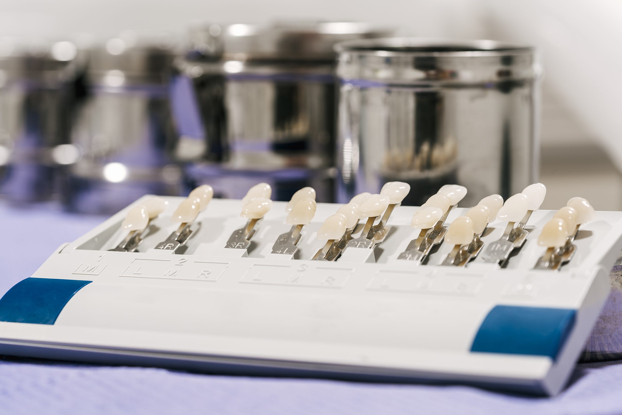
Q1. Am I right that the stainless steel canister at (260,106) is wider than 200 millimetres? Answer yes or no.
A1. no

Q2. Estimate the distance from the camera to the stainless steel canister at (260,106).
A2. about 593 millimetres

